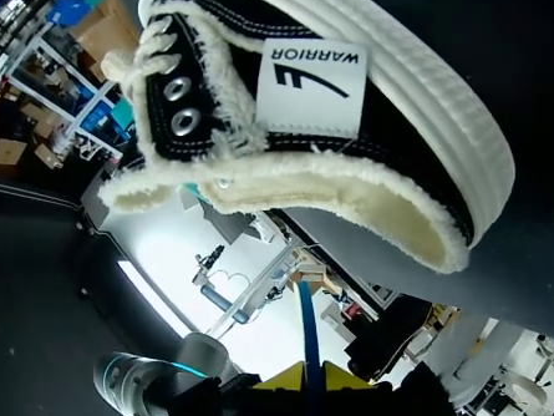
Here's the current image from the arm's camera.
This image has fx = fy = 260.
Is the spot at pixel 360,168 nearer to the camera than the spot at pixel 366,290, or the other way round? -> the spot at pixel 360,168
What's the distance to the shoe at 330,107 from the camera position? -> 8.2 cm
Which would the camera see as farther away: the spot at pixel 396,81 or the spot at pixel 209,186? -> the spot at pixel 209,186
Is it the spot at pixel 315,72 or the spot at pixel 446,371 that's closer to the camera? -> the spot at pixel 315,72
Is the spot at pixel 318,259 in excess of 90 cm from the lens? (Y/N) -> Y
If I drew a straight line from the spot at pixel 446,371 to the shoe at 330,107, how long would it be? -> 148.0 cm
